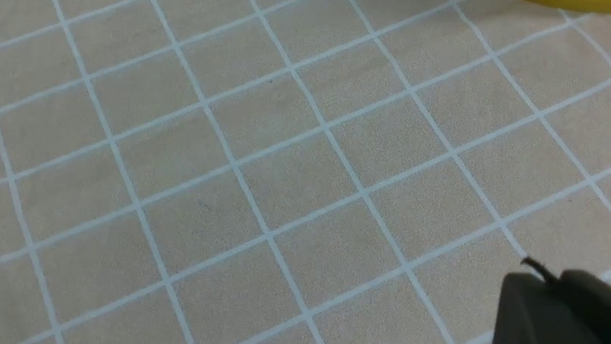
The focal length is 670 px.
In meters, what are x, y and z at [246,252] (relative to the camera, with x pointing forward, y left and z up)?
(0.293, 0.026, -0.035)

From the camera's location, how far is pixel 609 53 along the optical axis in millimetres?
347

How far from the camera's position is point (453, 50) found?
13.65 inches

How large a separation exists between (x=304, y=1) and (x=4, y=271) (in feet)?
0.66

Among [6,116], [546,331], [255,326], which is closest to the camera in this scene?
[546,331]

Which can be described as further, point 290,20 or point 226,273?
point 290,20

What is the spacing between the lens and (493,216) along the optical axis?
303mm

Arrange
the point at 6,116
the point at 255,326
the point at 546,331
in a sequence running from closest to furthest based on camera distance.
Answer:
the point at 546,331 < the point at 255,326 < the point at 6,116

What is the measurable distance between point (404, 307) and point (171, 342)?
97 millimetres

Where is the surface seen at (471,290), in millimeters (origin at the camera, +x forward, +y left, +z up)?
(287, -70, -50)

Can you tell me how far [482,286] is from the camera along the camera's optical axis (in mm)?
288

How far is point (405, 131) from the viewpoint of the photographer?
0.32m

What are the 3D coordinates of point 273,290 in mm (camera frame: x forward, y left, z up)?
(286, 14, -50)

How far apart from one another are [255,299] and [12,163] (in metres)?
0.13

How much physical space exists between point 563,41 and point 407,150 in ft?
0.35

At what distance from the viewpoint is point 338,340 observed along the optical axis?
0.906 ft

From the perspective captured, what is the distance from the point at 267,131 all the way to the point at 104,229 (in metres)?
0.09

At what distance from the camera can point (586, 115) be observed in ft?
1.08

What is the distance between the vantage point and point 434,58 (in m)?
0.34

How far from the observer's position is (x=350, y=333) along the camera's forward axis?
0.910ft

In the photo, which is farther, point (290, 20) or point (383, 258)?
point (290, 20)

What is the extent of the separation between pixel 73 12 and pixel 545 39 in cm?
24.9
